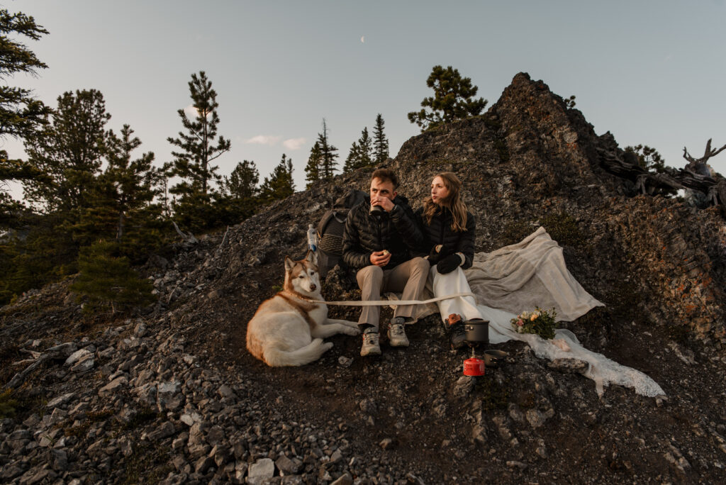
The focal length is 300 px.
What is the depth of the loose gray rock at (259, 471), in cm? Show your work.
Endpoints: (247, 471), (274, 471)
Real span ≈ 25.9 cm
Apparent span = 274 - 247 = 27 px
Depth = focal length * real span / apparent span = 300 * 25.9 / 27 = 287.8 cm
